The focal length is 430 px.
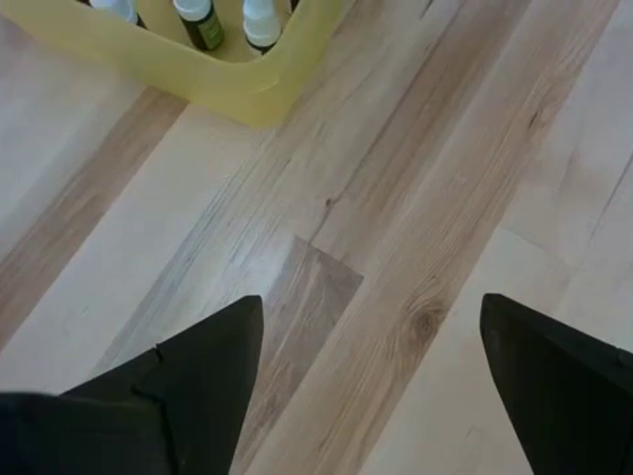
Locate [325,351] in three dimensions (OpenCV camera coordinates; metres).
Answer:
(0.004, 0.055, 0.204)

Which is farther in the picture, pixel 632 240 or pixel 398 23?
pixel 398 23

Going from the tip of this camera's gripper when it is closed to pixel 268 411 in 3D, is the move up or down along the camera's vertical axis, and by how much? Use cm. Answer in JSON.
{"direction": "down", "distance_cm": 6.1}

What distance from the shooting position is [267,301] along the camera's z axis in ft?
0.693

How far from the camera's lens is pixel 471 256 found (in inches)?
8.30

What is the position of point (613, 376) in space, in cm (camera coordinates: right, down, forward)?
(4.5, 2.1, 6.1)

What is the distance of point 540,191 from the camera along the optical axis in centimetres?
21.7

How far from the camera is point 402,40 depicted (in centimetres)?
24.1

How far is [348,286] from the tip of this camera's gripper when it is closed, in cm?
10.2

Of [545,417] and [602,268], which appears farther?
[602,268]

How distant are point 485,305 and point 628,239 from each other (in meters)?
0.158

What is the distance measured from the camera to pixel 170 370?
68 millimetres

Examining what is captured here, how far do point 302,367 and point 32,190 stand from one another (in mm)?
170

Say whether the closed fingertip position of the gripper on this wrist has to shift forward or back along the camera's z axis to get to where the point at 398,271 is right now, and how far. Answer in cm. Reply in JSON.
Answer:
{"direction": "forward", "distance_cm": 10.2}

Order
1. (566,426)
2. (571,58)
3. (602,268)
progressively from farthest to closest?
1. (571,58)
2. (602,268)
3. (566,426)

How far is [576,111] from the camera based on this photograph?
0.226m

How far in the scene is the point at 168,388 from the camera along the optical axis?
2.46 inches

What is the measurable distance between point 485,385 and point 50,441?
19.5 centimetres

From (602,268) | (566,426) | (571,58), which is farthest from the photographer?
(571,58)

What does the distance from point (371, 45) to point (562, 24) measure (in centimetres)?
11.2

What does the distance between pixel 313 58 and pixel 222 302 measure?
0.139m

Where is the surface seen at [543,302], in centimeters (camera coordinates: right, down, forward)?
(11.2, 3.2, 20.4)

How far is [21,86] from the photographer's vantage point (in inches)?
9.69

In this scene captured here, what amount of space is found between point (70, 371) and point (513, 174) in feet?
0.795

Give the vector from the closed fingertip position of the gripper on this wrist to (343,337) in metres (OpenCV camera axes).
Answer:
(-0.002, 0.028, 0.096)

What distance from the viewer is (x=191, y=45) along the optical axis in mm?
247
